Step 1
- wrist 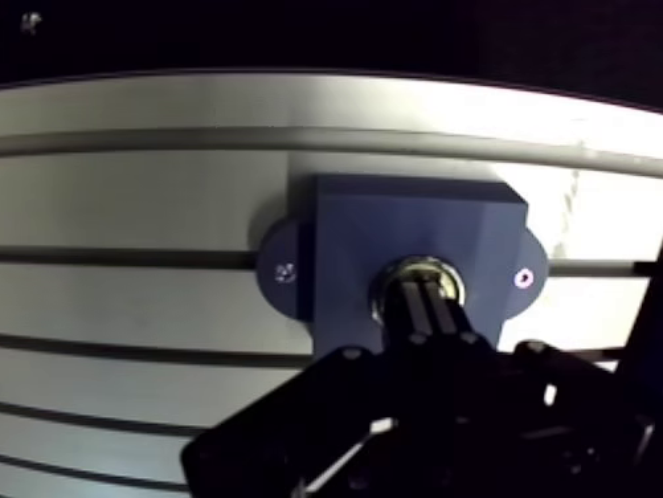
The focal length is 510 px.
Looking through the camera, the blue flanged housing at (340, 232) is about 0.172 metres away.
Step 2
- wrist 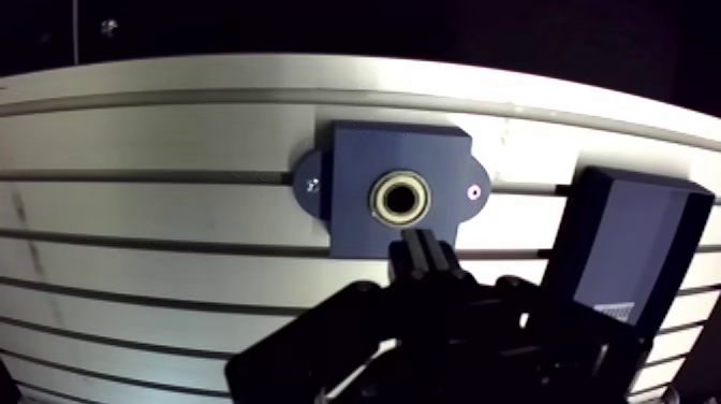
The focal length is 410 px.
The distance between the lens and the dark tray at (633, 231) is 0.263 metres.
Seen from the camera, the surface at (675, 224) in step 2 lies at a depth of 0.262 metres.
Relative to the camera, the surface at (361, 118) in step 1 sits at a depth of 0.178 metres.
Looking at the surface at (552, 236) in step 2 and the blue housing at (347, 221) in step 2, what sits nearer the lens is the blue housing at (347, 221) in step 2.
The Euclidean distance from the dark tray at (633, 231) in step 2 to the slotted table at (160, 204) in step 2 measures 0.345 metres.
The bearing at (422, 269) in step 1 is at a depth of 0.175 metres.
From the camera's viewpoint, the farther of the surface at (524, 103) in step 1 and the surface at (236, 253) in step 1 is the surface at (236, 253) in step 1.
